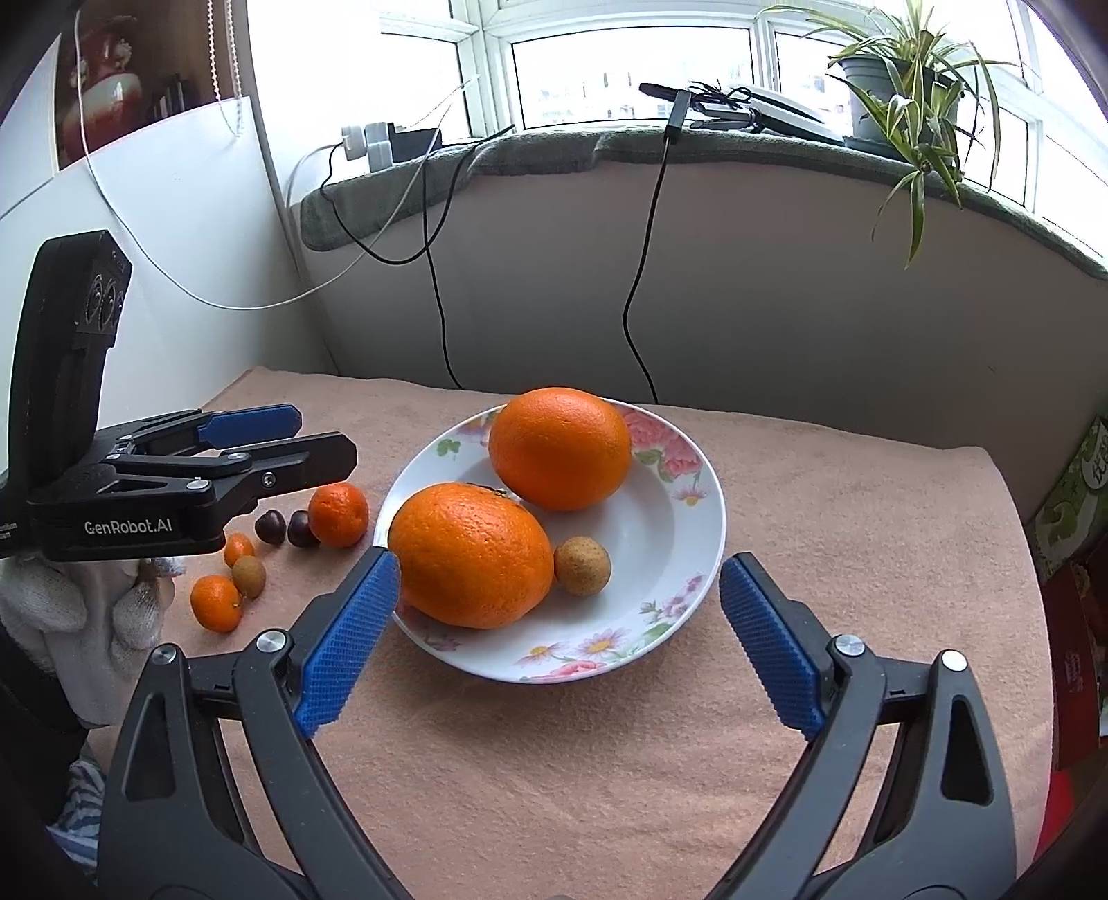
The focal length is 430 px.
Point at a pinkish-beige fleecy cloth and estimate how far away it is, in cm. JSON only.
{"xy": [629, 782], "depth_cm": 12.8}
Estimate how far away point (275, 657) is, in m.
0.062
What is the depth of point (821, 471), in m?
0.237
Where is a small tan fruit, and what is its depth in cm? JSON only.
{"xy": [582, 567], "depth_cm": 18.4}
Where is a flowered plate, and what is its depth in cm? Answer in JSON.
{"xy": [659, 529], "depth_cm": 21.1}
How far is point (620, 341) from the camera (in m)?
0.432
